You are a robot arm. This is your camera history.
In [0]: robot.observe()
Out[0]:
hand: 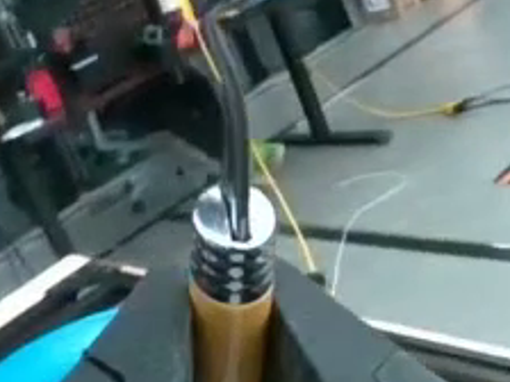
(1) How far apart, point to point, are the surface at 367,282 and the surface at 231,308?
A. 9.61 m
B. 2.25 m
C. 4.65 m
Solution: B. 2.25 m
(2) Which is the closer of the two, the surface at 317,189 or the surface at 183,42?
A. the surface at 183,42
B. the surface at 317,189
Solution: A. the surface at 183,42
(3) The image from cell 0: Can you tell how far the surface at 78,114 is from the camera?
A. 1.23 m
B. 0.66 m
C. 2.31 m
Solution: C. 2.31 m
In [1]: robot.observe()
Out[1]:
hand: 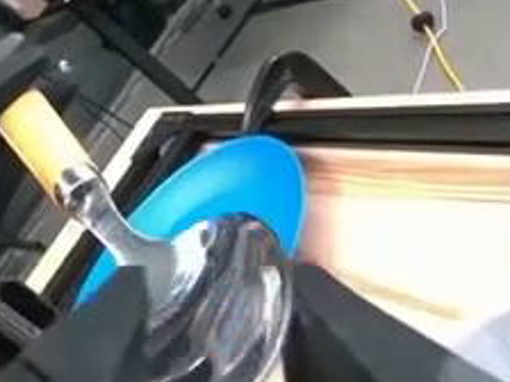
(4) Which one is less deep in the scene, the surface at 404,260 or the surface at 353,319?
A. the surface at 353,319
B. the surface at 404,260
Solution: A. the surface at 353,319
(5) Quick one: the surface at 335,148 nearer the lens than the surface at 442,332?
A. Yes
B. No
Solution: B. No
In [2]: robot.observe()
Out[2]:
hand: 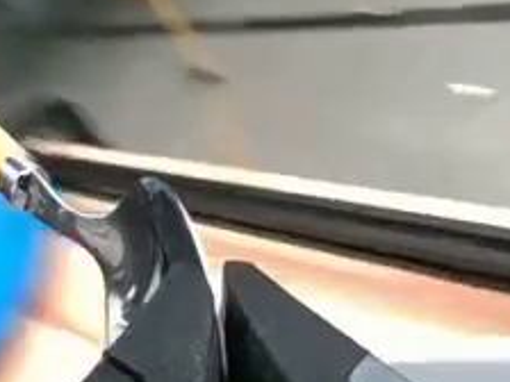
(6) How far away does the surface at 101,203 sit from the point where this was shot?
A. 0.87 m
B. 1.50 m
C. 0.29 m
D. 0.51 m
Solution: D. 0.51 m
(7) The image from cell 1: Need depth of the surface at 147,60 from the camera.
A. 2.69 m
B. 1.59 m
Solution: A. 2.69 m
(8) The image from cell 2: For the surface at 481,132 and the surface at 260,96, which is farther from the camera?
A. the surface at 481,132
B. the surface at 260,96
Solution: B. the surface at 260,96
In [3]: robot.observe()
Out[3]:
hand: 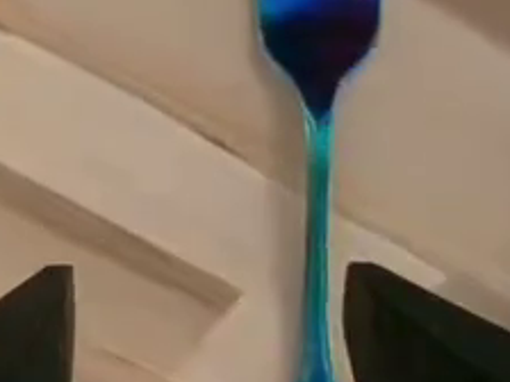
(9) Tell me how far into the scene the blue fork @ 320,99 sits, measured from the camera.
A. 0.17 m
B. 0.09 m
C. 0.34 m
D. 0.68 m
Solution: A. 0.17 m
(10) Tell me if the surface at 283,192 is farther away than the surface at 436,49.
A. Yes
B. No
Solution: A. Yes
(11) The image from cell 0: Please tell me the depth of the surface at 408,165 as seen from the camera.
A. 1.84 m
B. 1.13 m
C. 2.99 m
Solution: C. 2.99 m
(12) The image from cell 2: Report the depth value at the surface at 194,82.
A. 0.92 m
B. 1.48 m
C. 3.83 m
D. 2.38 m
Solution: D. 2.38 m
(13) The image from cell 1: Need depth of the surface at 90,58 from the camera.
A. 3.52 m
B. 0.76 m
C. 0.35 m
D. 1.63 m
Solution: A. 3.52 m
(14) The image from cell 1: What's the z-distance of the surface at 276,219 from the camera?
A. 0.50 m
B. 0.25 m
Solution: A. 0.50 m
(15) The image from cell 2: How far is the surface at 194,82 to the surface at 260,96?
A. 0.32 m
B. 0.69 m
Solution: A. 0.32 m
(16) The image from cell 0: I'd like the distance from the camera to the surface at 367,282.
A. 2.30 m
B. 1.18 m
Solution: A. 2.30 m
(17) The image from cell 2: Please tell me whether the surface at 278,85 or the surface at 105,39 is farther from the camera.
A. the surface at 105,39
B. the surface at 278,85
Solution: A. the surface at 105,39
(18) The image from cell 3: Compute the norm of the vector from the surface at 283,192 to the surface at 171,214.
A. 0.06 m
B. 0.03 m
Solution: B. 0.03 m
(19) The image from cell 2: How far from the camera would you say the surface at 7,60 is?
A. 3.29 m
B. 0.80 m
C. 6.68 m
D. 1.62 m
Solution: A. 3.29 m
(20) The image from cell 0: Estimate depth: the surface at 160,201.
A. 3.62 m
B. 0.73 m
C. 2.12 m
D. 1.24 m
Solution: A. 3.62 m
